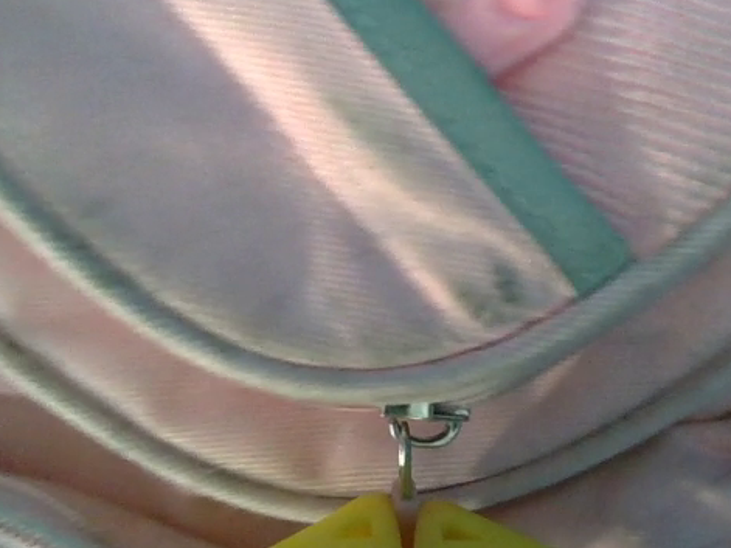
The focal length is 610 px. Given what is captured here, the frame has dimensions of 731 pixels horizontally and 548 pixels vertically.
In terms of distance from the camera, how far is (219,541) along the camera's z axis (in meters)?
0.11

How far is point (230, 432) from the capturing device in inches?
3.98

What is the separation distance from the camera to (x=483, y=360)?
0.282 ft

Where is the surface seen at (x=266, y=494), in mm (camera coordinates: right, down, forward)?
(-17, 37, 101)

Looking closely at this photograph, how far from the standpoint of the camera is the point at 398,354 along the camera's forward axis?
88 mm

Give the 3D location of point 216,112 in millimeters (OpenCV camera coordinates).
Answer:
(-21, -23, 91)

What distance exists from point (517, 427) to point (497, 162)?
0.04 meters

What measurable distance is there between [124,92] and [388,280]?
4.7 centimetres

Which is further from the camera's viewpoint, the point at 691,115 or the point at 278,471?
the point at 278,471

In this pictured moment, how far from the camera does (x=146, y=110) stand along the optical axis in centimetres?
9.1

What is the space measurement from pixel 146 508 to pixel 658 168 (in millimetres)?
103

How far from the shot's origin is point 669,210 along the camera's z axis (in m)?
0.08

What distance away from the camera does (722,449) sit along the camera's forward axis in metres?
0.09

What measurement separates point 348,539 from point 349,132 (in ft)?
0.18

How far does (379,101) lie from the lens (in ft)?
0.27

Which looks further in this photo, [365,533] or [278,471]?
[278,471]

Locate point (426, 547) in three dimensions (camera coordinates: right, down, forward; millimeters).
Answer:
(7, 34, 73)

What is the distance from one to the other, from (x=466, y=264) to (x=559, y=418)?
31 mm

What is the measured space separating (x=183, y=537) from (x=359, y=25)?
0.300 ft

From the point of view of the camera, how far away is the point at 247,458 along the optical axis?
101mm
